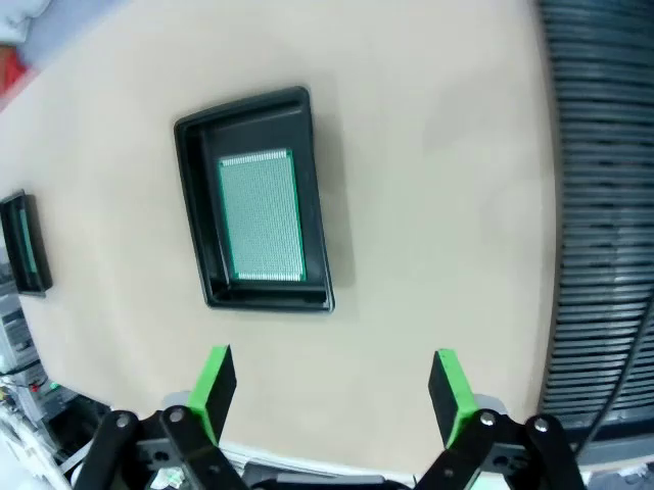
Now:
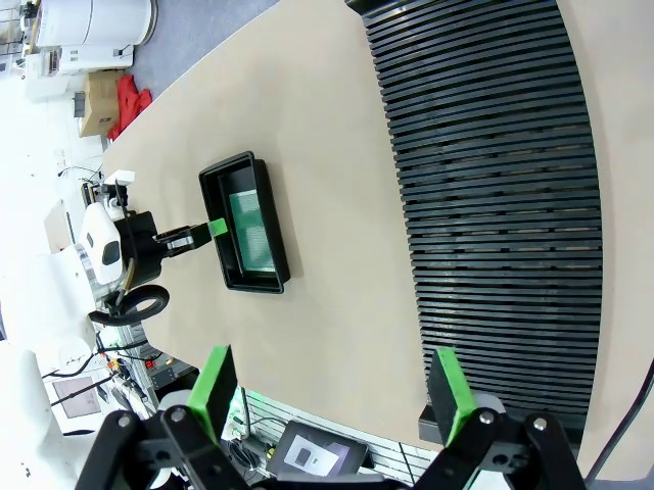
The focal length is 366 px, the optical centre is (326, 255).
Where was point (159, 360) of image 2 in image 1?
[45, 388]
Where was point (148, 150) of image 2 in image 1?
[67, 104]
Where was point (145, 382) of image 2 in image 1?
[34, 413]
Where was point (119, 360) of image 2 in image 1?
[3, 389]
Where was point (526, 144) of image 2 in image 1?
out of view
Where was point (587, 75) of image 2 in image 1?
out of view
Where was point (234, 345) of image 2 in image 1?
hidden
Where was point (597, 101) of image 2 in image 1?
out of view
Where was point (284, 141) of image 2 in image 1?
[352, 82]
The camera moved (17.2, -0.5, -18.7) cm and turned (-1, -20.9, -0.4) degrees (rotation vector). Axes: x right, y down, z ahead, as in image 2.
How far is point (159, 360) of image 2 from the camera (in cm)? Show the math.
Match in image 1: (45, 388)
Lens distortion: too large to triangulate
Depth ≈ 207.3 cm
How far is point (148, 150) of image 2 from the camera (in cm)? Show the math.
Match in image 1: (67, 104)
Lens distortion: too large to triangulate
Depth ≈ 68.9 cm
